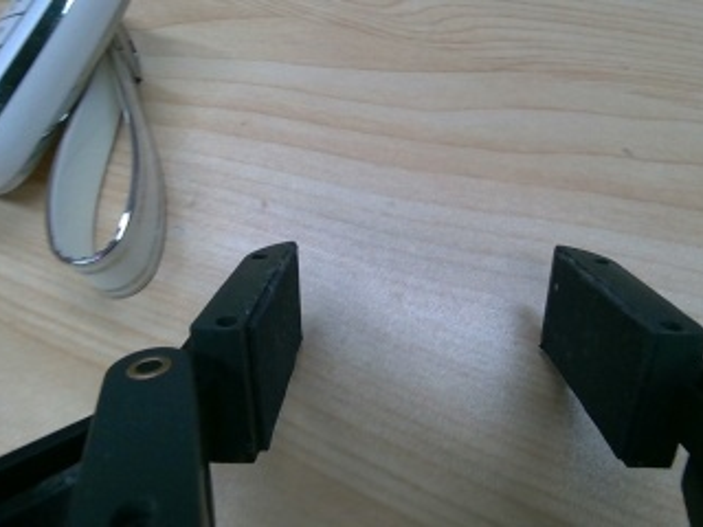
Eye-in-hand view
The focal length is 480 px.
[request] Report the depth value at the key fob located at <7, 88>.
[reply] Maybe 4.5 inches.
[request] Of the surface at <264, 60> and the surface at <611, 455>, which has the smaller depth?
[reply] The surface at <611, 455> is closer.
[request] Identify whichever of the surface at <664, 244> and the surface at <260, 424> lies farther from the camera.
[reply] The surface at <664, 244> is the farther one.
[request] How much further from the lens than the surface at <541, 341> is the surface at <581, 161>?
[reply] My estimate is 0.9 inches.
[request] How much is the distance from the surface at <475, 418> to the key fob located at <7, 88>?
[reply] Somewhere around 5.1 inches.
